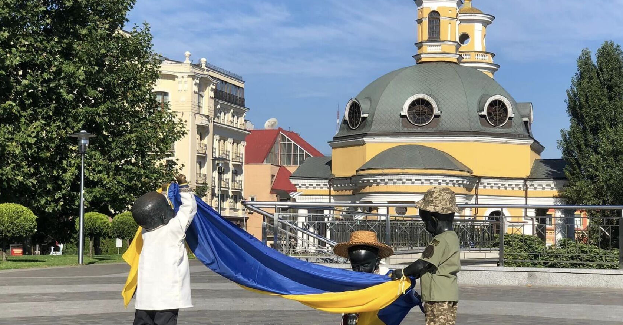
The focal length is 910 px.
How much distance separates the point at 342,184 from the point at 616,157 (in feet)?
61.2

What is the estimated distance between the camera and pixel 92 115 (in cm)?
3593

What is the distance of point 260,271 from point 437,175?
1933 inches

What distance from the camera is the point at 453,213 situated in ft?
27.2

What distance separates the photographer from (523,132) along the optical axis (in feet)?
213

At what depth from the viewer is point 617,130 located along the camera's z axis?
208 feet

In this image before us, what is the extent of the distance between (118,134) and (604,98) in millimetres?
39279

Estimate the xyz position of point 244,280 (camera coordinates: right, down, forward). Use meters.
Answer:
(-0.68, 1.19, 9.18)

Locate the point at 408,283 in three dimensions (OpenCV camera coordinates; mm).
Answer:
(925, 1150, 8686)

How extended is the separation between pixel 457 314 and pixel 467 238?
35.9 ft

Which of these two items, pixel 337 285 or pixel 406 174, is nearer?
pixel 337 285

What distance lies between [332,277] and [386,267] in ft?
10.4

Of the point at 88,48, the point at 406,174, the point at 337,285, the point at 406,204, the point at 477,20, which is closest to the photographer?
the point at 337,285

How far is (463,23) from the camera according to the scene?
80.1m

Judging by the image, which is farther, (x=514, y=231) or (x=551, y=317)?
(x=514, y=231)

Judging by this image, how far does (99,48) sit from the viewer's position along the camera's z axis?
36.4 m

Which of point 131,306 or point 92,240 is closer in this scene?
point 131,306

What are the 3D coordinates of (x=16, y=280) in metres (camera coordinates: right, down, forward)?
(-6.59, 2.65, 20.41)

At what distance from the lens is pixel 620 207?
17.9 meters

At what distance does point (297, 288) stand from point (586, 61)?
60897 millimetres

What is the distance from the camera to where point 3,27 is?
3309cm

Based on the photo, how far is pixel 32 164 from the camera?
35.4m

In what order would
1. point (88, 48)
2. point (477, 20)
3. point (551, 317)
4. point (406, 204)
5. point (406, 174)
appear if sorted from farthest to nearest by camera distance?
point (477, 20) > point (406, 174) > point (88, 48) > point (406, 204) > point (551, 317)
